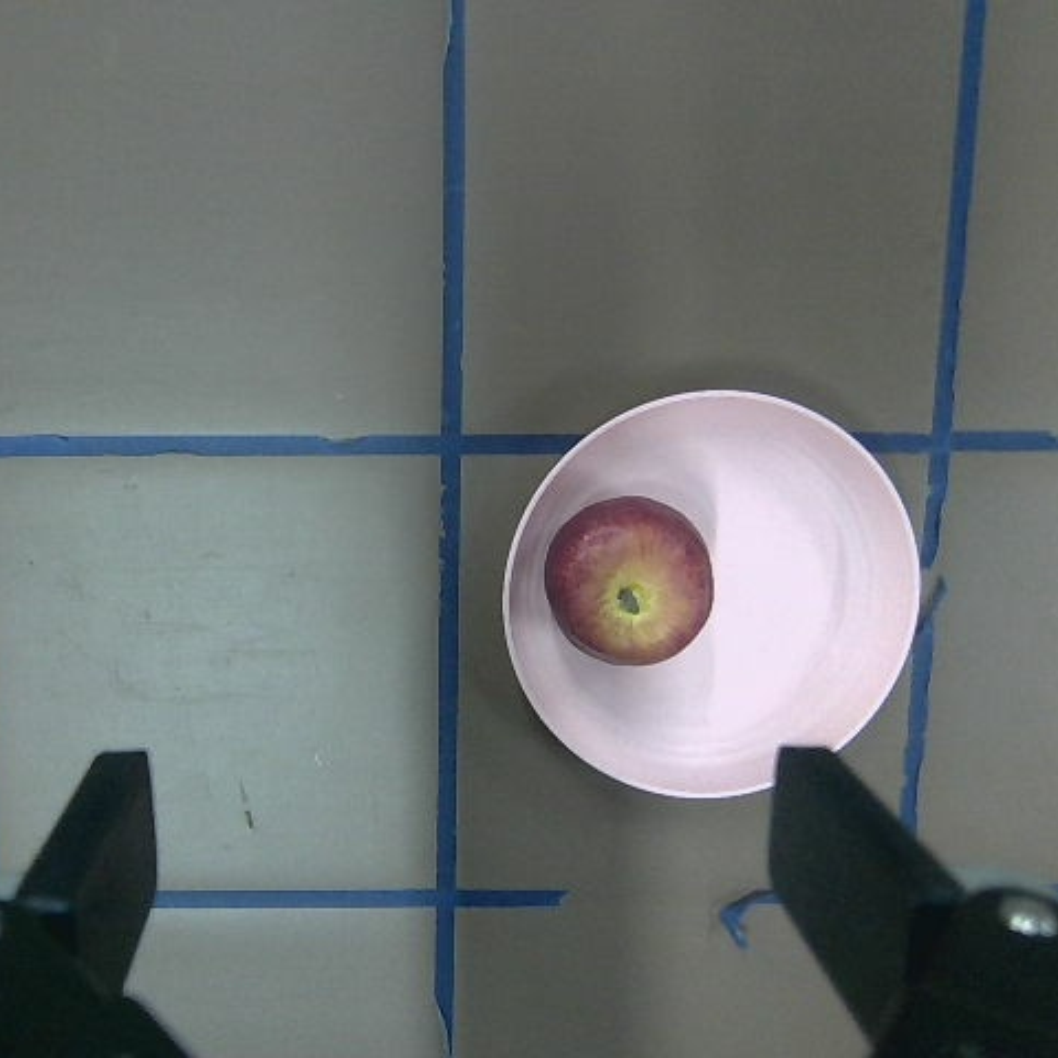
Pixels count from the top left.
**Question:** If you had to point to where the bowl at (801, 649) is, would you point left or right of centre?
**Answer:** right

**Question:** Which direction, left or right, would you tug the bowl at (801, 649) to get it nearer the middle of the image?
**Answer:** left

